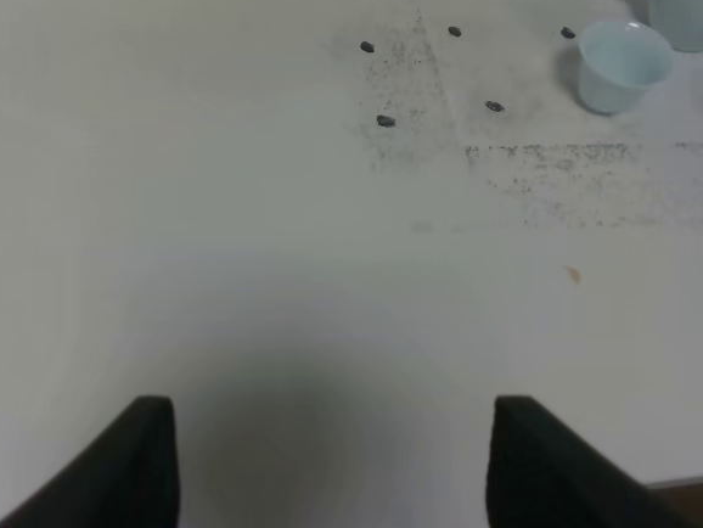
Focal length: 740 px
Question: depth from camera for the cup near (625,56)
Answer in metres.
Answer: 0.440 m

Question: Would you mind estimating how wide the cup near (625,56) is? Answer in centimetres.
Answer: 4.9 cm

